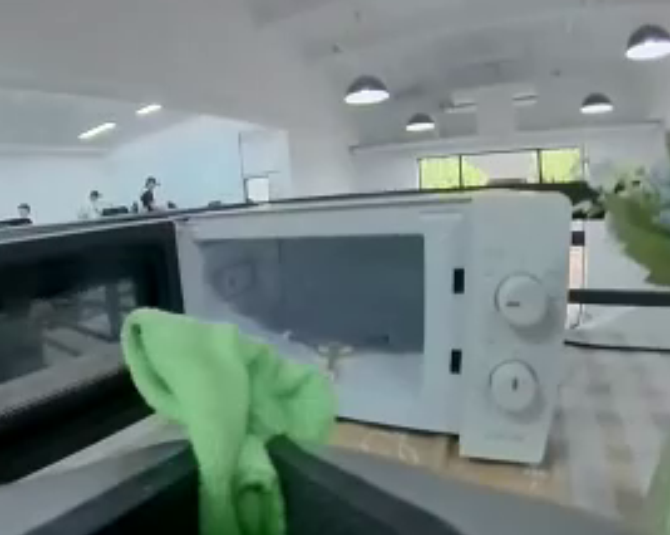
Looking through the camera, the spot at column 505, row 74 is about 19.5 feet away.
In the real scene, the spot at column 505, row 74 and the spot at column 134, row 184 are separated by 22.1 feet, point to point.
In this image, the depth of the spot at column 79, row 6 is roughly 8.0 feet.
Between the spot at column 136, row 229 and the spot at column 327, row 305, the nearer to the camera turns out to be the spot at column 136, row 229.
Between the spot at column 244, row 18 and the spot at column 134, row 184, the nearer to the camera turns out to be the spot at column 244, row 18.
